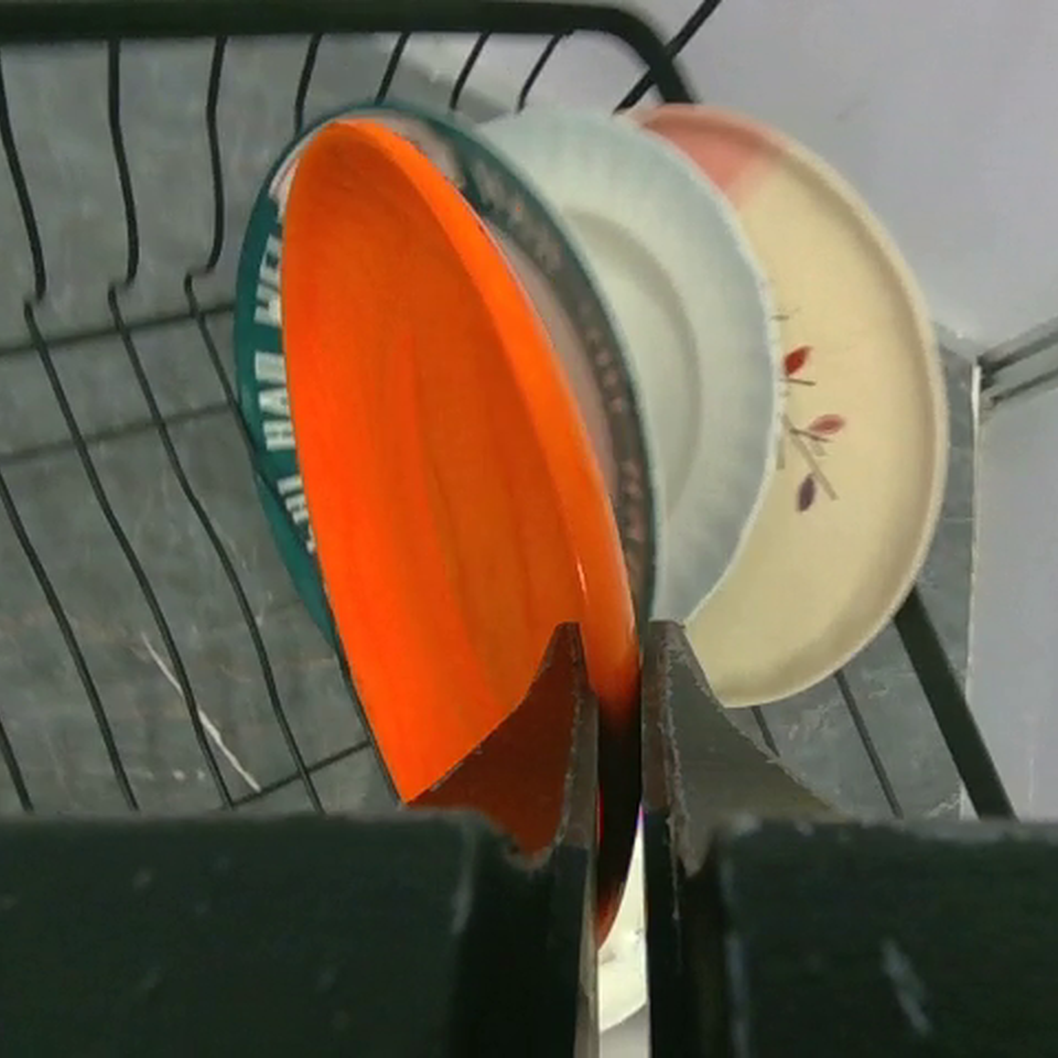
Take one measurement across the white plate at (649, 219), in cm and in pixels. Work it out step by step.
Physical span ~ 13.7 cm
Edges: (589, 112), (742, 540)
Apparent span = sqrt((742 - 589)**2 + (540 - 112)**2) = 455 px
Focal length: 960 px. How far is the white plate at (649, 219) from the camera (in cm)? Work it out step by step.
Depth = focal length * physical span / apparent span = 960 * 13.7 / 455 = 28.9 cm
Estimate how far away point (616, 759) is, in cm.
9.1
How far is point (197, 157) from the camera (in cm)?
38.6
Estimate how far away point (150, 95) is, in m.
0.38
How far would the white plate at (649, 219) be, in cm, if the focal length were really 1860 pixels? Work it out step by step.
Depth = focal length * physical span / apparent span = 1860 * 13.7 / 455 = 56.0 cm
